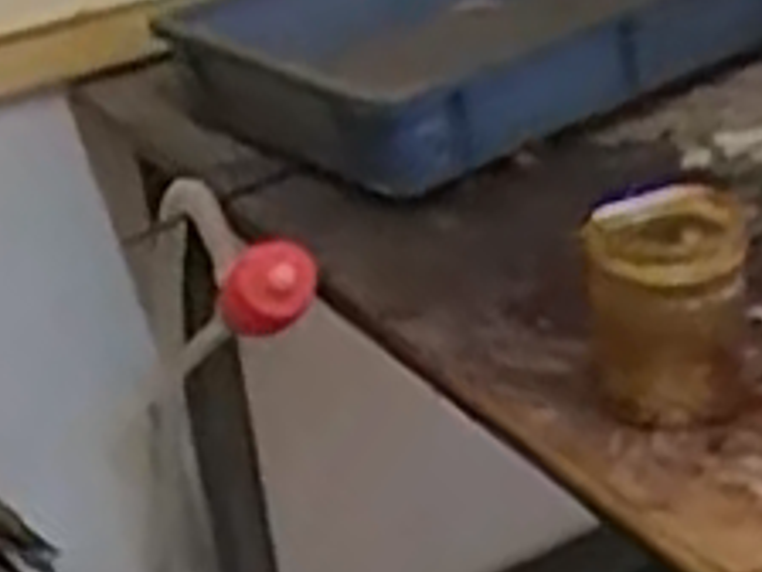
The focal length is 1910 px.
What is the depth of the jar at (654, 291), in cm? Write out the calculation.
Edges: (665, 184), (665, 427)
True size: about 12.8 cm
Size in the image = 427 - 184 = 243 px
Depth = focal length * true size / size in the image = 1910 * 12.8 / 243 = 100.6 cm
